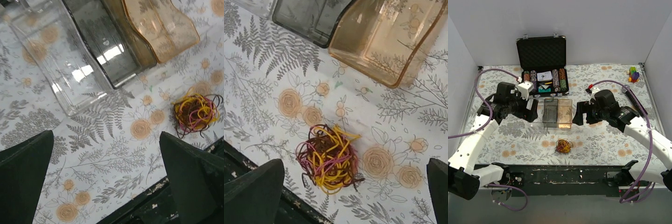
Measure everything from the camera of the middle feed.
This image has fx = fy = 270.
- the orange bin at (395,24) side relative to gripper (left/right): right
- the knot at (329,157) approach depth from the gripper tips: 84 millimetres
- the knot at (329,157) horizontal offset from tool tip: left 29 millimetres
